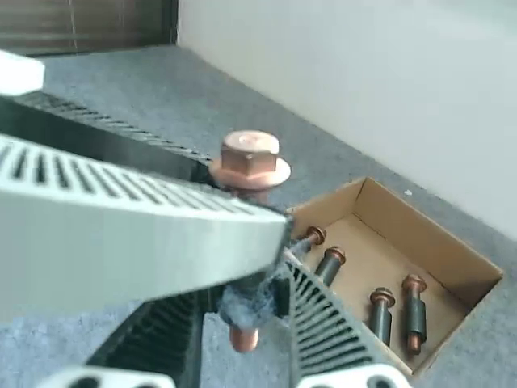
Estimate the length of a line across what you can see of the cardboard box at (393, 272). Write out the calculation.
Real size: about 17.0 cm
Edge pixels: (308, 202), (458, 326)
Size in the image = sqrt((458 - 308)^2 + (326 - 202)^2) = 195 px
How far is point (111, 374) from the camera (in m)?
0.070
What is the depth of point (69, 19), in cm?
61.0
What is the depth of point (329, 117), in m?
0.558
